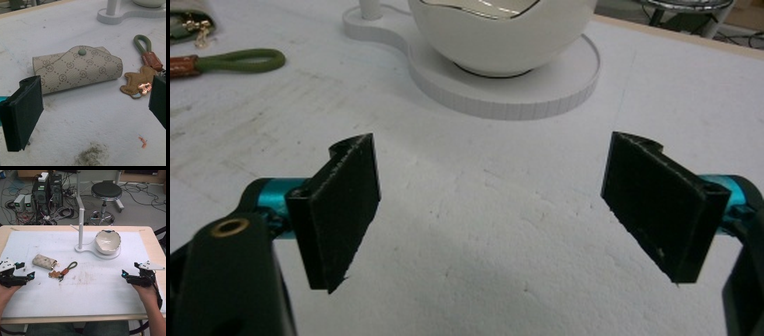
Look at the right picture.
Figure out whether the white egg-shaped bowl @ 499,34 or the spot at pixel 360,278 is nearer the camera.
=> spot at pixel 360,278
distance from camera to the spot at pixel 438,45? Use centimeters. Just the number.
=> 21.5
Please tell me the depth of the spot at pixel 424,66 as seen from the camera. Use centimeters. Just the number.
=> 24.3
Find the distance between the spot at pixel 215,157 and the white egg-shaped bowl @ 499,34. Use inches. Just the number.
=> 7.6
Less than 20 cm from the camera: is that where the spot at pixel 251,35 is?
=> no
